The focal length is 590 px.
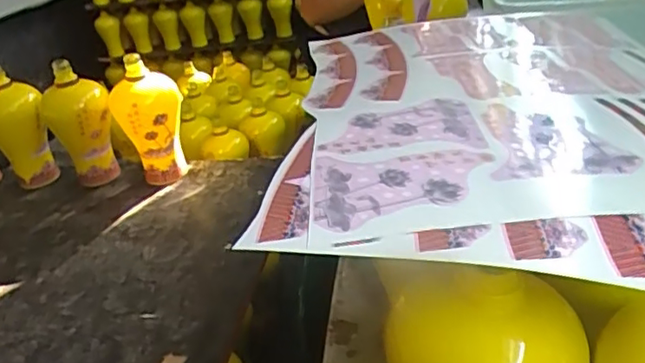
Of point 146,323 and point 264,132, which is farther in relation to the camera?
point 264,132

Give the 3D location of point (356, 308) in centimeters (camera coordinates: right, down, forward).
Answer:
(3.4, 12.8, 59.1)

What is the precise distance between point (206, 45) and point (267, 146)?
0.824m

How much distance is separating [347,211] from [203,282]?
0.464 meters

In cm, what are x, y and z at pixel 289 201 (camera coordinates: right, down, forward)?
(-2.1, 1.3, 37.1)

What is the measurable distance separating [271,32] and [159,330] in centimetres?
137.1

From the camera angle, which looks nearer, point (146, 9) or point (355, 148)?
point (355, 148)

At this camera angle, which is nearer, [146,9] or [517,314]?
[517,314]

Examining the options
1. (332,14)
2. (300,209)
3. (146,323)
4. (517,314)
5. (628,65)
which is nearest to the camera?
(517,314)

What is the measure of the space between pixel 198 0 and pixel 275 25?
247 mm

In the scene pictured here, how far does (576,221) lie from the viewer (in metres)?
0.308

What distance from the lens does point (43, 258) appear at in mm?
816

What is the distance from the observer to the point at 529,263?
0.917 ft

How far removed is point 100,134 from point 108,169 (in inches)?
3.16

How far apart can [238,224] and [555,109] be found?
546 mm

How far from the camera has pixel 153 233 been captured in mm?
879

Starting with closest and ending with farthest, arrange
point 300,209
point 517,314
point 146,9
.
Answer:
point 517,314
point 300,209
point 146,9

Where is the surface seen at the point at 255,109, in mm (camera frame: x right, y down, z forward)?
(-148, -157, 1293)

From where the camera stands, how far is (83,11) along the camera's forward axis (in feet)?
6.377

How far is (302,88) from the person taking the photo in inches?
54.52

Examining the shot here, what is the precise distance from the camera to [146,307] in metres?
0.725

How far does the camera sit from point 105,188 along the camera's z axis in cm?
97.0

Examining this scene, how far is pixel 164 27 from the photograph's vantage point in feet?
6.261
